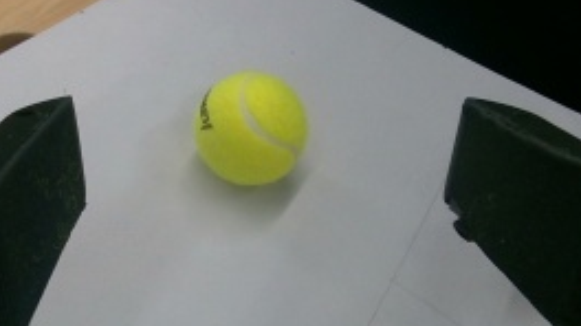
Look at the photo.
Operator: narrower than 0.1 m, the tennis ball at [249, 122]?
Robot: Yes
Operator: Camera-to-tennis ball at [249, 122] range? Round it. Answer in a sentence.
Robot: The z-distance from the camera to the tennis ball at [249, 122] is 0.26 m.
